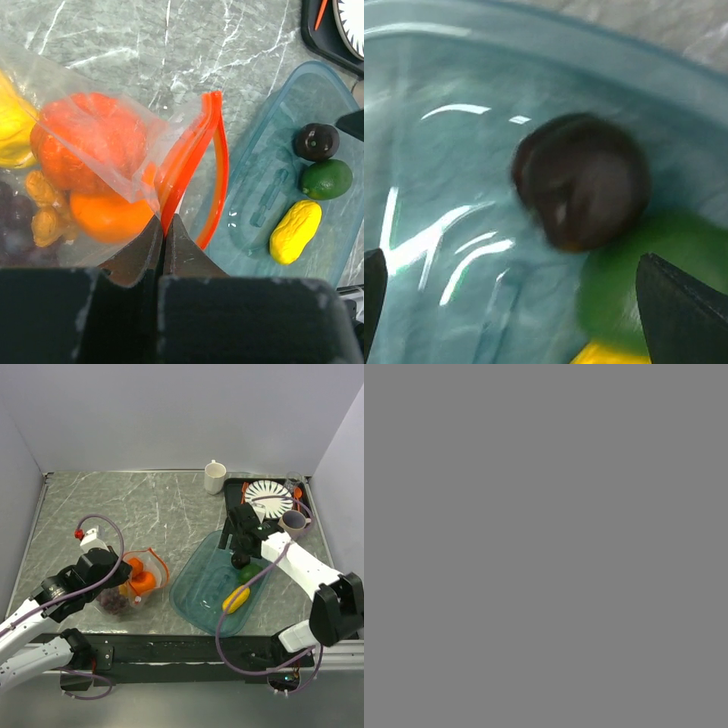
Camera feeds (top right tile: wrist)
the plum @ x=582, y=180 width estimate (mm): 56
